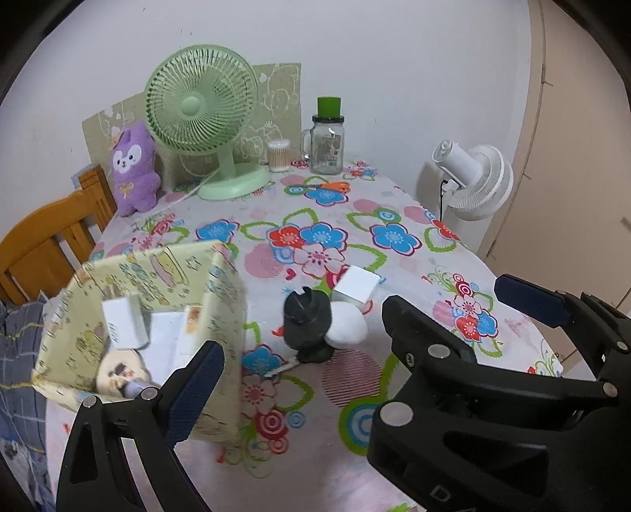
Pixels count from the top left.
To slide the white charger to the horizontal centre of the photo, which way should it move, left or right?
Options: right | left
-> right
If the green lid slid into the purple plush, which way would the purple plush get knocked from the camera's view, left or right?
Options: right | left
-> left
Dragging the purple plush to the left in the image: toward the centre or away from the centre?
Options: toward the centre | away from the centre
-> away from the centre
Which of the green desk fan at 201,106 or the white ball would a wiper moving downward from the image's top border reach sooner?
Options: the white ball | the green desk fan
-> the green desk fan
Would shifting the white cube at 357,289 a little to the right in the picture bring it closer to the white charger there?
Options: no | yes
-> no
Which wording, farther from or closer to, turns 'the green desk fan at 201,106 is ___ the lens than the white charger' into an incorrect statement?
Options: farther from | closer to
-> closer to
